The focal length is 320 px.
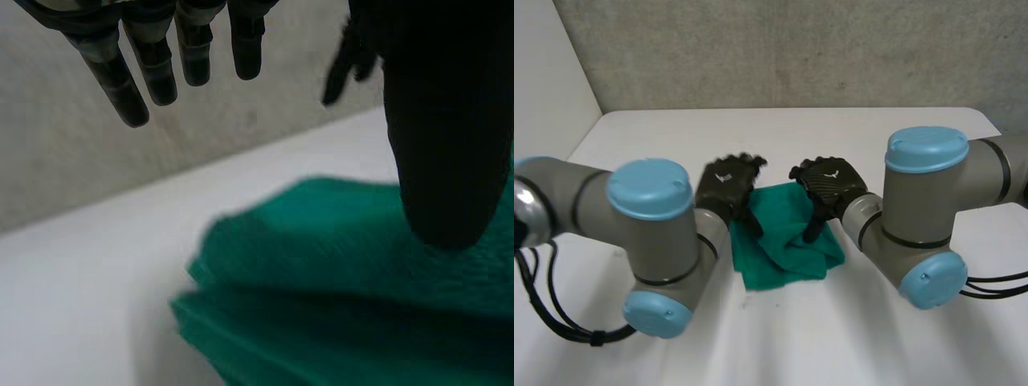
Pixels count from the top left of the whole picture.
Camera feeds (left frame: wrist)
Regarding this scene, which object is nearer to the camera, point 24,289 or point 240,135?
point 24,289

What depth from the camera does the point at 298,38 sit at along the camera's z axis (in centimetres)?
71.2

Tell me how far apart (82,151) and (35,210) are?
0.135 m

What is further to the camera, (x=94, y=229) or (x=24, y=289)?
(x=94, y=229)

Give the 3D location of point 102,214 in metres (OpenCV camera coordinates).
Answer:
(-0.266, 0.032, 0.537)

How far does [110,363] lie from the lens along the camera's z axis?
0.252 meters

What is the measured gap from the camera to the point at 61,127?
1.809ft

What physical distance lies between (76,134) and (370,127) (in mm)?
591

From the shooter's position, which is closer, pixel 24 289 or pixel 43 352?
pixel 43 352

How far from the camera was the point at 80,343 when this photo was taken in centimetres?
27.5

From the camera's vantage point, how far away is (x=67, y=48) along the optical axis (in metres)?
0.530

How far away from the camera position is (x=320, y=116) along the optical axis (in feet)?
2.583

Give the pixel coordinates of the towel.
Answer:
(338, 290)

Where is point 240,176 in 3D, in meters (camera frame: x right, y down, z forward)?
(-0.032, -0.034, 0.563)

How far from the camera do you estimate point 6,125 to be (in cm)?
51.7

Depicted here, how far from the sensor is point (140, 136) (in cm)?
61.2

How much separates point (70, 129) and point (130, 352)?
0.453m

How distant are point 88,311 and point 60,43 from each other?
458 millimetres
